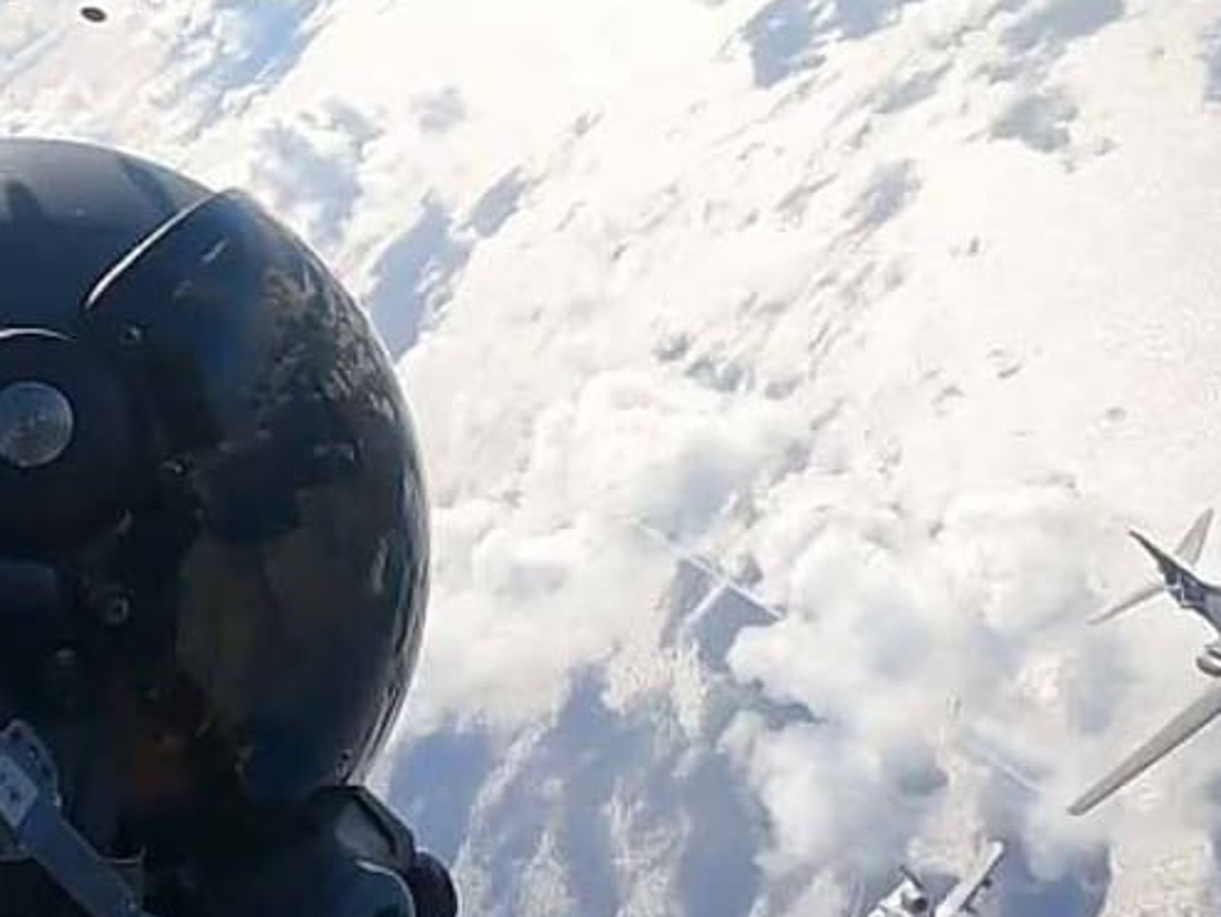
Operator: Does the helmet visor at pixel (253, 522) lie beyond 1000mm of the camera? (Y/N)
Robot: N.
Operator: What's the as-the-crow-flies distance from the helmet visor at pixel (253, 522) to the spot at pixel (139, 567)? Report lengths in mm.
Robot: 39
Operator: Looking at this photo, what's the depth of the spot at pixel (268, 320)? Report lengths in mm.
Robot: 836
Operator: Estimate the distance that separates the spot at pixel (100, 297) and the spot at pixel (90, 352). Report lengths in mm.
Robot: 23
